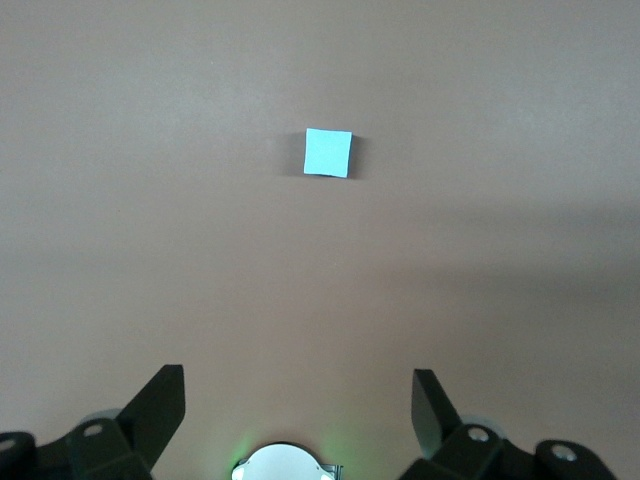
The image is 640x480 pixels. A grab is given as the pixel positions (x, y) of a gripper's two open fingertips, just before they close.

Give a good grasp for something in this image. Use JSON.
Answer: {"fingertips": [[300, 150], [355, 155]]}

